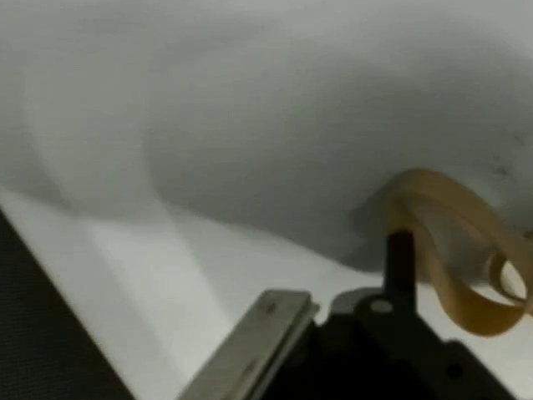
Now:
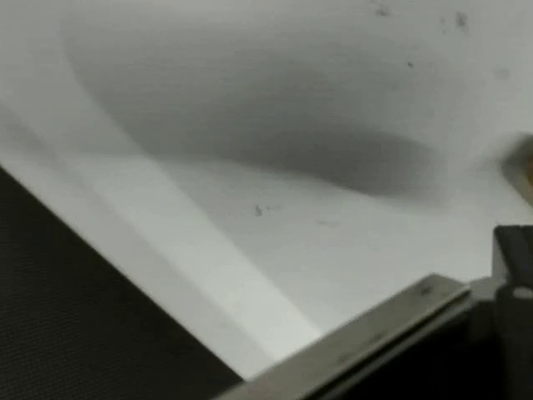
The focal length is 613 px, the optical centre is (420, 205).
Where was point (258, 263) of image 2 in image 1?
hidden
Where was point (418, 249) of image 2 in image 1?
out of view
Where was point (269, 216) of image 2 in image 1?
hidden
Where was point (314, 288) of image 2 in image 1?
out of view
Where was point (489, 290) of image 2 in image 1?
on the gripper
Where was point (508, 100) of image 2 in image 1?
out of view
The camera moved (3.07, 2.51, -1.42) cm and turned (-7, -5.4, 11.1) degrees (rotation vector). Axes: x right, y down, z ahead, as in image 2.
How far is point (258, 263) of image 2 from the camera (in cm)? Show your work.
In image 1: hidden, so can't triangulate
Depth ≈ 22.9 cm
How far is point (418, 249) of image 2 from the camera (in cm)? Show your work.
In image 1: out of view, so can't triangulate
Depth ≈ 22.4 cm
